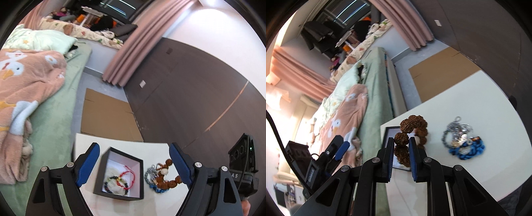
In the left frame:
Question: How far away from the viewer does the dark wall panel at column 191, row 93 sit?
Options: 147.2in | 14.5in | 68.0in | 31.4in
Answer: 31.4in

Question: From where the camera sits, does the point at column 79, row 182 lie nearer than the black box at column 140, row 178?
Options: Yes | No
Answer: Yes

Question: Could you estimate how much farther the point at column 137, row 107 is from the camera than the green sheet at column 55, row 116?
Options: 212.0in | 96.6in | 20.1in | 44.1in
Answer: 44.1in

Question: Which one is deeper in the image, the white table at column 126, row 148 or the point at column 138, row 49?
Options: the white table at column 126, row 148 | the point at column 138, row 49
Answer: the point at column 138, row 49

